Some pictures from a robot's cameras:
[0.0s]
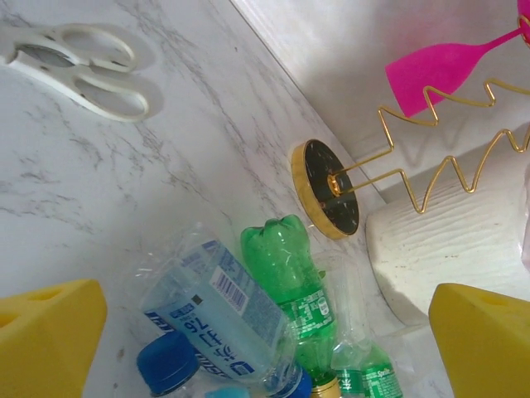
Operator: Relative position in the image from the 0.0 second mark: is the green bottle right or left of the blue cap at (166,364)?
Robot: Right.
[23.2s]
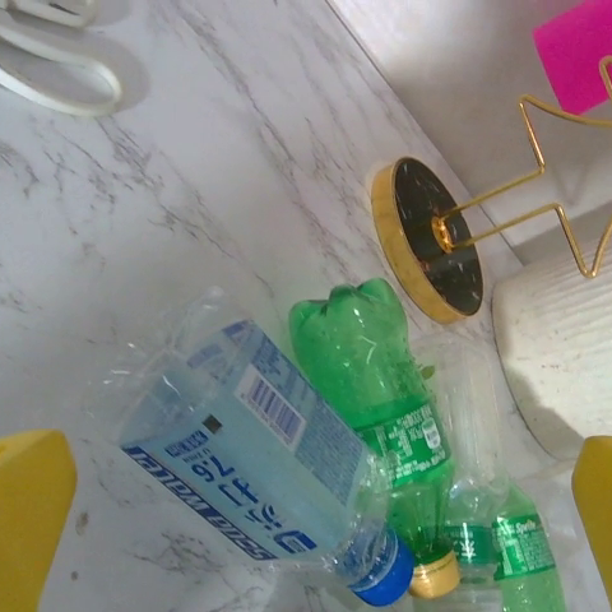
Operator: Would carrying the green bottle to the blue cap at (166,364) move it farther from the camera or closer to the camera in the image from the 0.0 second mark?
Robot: Closer.
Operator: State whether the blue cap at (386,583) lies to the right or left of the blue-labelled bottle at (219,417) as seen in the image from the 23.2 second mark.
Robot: Right.
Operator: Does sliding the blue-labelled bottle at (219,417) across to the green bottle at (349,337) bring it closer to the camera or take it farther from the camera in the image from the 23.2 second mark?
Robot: Farther.
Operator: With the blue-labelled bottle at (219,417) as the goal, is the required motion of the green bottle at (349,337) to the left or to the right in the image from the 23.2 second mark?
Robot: Left.
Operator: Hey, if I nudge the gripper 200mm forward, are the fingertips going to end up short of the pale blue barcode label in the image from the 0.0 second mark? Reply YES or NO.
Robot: NO.
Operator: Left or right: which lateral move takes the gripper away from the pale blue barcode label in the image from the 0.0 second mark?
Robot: Right.
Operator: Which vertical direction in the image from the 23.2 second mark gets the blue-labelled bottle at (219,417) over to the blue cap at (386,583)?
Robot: Down.
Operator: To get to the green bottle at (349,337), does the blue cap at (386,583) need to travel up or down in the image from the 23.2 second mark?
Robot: Up.
